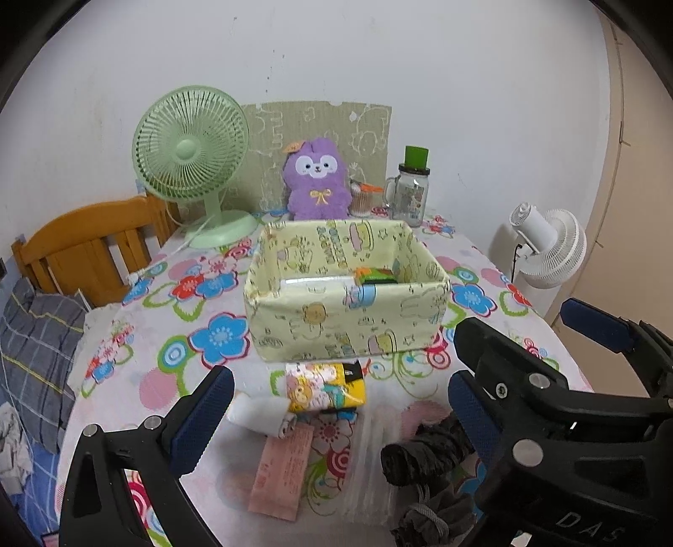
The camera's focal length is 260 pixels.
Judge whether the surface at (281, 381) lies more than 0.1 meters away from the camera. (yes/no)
yes

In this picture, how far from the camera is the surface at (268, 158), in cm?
It's about 55.6 centimeters away.

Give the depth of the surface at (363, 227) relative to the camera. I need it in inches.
About 13.6 inches from the camera.

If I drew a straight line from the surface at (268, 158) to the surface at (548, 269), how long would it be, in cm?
84.1 centimeters or so.

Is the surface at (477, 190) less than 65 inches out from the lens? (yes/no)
yes

